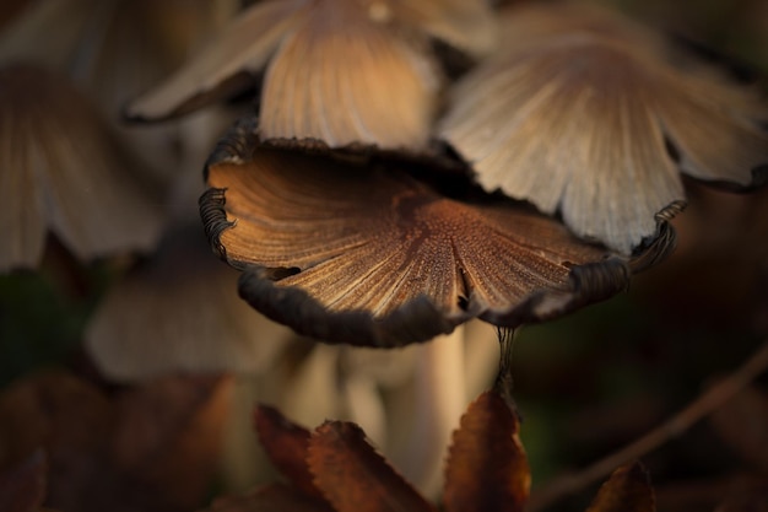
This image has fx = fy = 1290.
How wide is the mushroom stem at (434,409), for grasping purposes?
0.5cm
Please report the distance between the lens and the mushroom stem at (434,409).
A) 7.0cm
B) 3.6cm
C) 26.9cm
D) 13.7cm
D) 13.7cm
